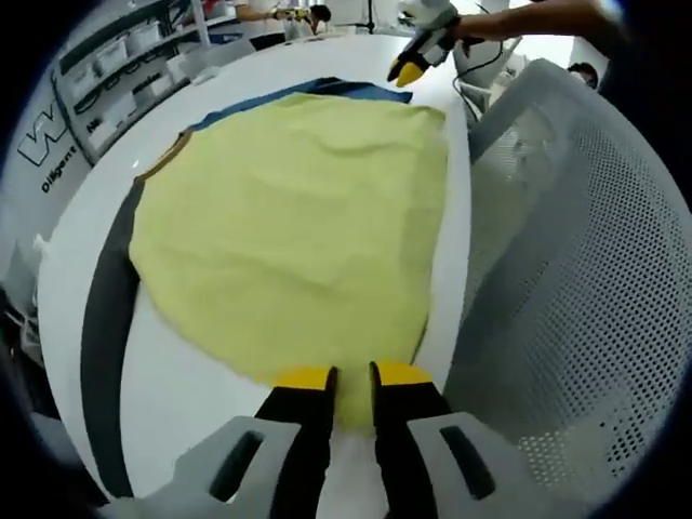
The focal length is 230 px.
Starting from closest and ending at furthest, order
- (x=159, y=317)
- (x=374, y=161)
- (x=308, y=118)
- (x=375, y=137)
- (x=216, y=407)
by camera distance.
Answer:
(x=216, y=407), (x=159, y=317), (x=374, y=161), (x=375, y=137), (x=308, y=118)

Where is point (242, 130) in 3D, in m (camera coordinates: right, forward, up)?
(-0.153, 0.262, 0.182)

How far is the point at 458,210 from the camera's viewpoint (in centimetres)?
17.8

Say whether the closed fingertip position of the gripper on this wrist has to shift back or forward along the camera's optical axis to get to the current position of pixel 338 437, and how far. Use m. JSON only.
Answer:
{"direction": "back", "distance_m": 0.023}

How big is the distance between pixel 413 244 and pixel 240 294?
0.13m

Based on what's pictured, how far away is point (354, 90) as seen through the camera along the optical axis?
0.32m

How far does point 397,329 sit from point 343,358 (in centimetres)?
3.6

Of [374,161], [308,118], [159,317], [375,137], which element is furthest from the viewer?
[308,118]

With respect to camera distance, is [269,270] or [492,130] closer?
[269,270]

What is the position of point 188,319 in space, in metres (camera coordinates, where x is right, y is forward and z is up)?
(-0.120, 0.136, -0.045)

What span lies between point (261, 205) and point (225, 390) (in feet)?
0.49

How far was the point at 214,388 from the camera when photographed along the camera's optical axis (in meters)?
0.11

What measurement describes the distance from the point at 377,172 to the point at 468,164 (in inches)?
4.13

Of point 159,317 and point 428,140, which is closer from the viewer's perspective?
point 159,317

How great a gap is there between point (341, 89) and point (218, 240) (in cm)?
32.1

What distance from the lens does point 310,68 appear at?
0.44 meters

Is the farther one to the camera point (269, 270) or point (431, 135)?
point (431, 135)

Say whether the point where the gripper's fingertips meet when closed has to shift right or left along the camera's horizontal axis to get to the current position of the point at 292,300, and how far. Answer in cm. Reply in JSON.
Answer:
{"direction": "left", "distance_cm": 3.5}

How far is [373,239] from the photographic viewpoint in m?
0.16

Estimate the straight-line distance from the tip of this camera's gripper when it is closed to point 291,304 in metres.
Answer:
0.04

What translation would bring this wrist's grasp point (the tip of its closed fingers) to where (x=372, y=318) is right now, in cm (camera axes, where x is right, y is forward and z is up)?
(1.6, 1.2, 1.5)

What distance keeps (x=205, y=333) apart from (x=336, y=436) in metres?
0.11

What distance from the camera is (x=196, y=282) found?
0.15m

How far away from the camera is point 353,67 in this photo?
0.42m

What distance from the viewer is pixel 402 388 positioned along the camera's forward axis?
8.2 centimetres

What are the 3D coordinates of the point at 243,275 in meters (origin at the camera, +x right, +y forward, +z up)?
(-0.077, 0.153, -0.011)

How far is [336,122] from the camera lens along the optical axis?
0.832ft
